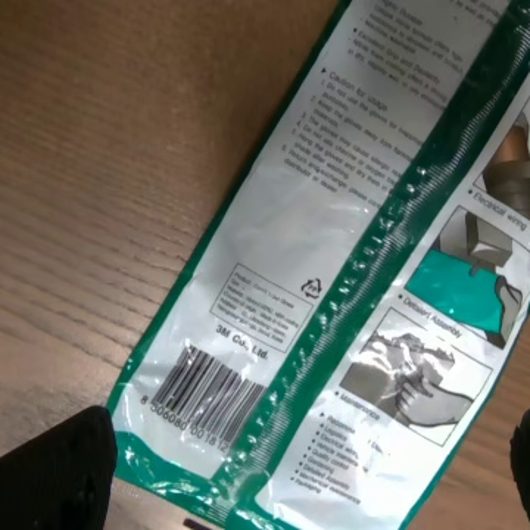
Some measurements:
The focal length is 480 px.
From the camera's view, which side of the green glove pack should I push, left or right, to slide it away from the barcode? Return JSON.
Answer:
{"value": "left"}
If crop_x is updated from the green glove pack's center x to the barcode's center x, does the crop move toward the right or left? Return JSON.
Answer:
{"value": "left"}
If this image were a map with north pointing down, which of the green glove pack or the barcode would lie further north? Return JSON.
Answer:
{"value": "the barcode"}
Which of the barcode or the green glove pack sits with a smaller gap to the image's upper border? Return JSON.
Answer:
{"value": "the green glove pack"}
